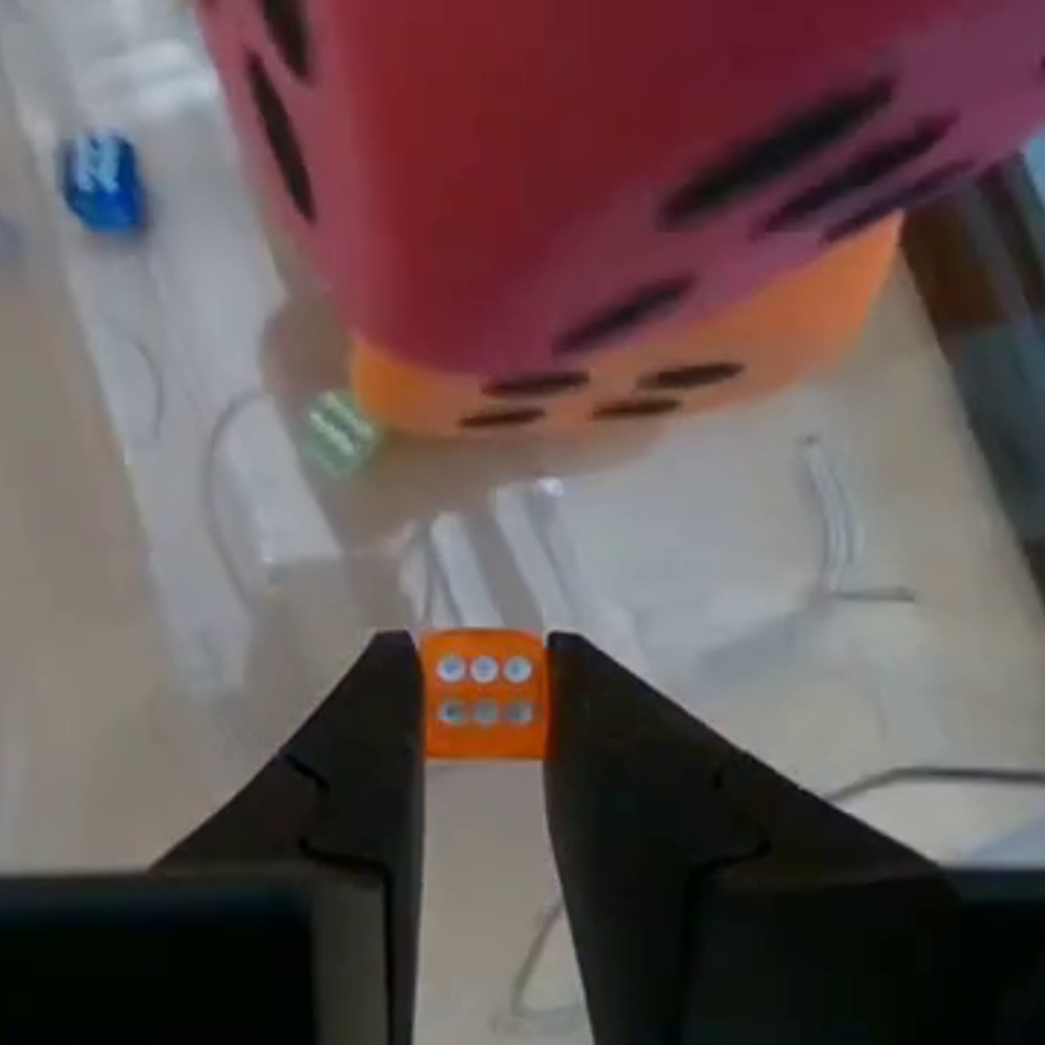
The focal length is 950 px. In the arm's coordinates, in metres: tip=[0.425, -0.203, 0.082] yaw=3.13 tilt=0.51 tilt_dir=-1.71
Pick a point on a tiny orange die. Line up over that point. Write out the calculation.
Tiny orange die: pixel (483, 698)
Where the gripper would land: (492, 677)
Offset right in the image ≈ -0.003 m
Offset up in the image ≈ -0.001 m
Image right, in the arm's axes = (cos(yaw), sin(yaw)) = (cos(3.13), sin(3.13)) = (-1.000, 0.012)
Image up, in the arm's axes = (-sin(yaw), cos(yaw)) = (-0.012, -1.000)
Move = offset right * image right + offset up * image up = -0.003 * (-1.000, 0.012) + (-0.001) * (-0.012, -1.000) = (0.003, 0.001) m
Target = tip + move = (0.425, -0.203) + (0.003, 0.001) = (0.428, -0.202) m
Distance to move = sqrt(0.003^2 + 0.001^2) = 0.003 m
Lined up before moving (within 0.02 m)? 0.003 < 0.02, so yes
